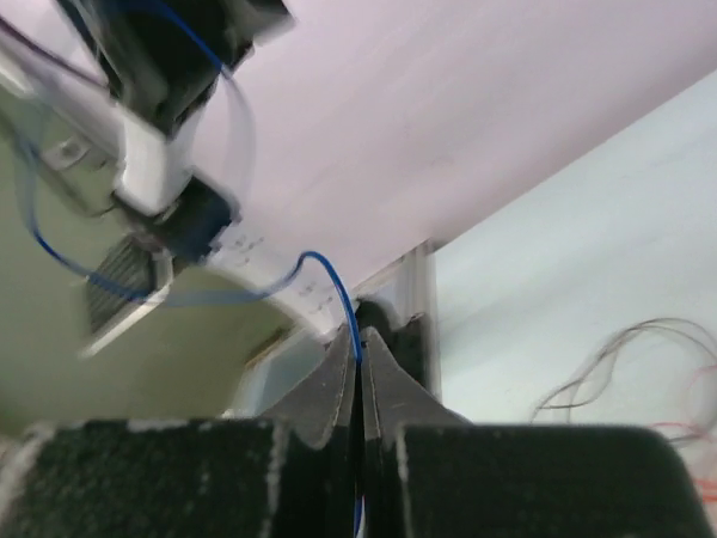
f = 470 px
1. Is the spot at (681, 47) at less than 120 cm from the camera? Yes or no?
Yes
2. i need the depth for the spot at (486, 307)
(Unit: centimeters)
65.8 cm
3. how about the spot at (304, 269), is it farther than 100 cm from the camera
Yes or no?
No
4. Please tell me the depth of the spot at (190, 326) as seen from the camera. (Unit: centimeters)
149.8 cm
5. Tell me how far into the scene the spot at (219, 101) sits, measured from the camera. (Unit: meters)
0.801 m
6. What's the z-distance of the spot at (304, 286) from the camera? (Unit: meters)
0.600 m
